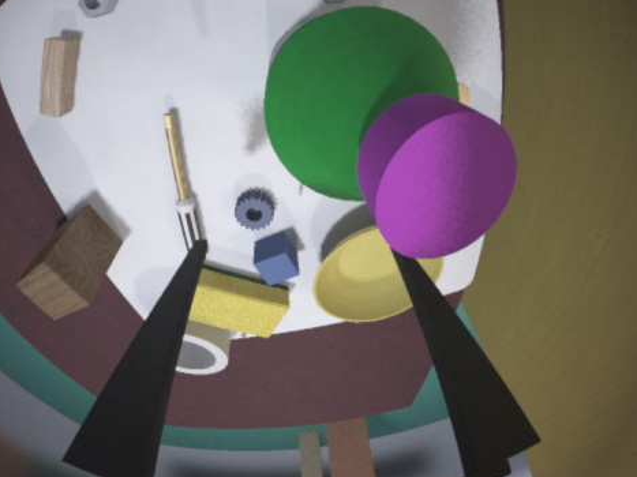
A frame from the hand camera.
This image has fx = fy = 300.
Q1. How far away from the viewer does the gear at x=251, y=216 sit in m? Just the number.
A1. 0.243

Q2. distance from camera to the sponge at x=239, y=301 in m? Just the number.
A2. 0.277

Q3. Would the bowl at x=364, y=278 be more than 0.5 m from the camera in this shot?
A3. no

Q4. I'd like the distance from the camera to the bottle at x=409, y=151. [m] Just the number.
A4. 0.042

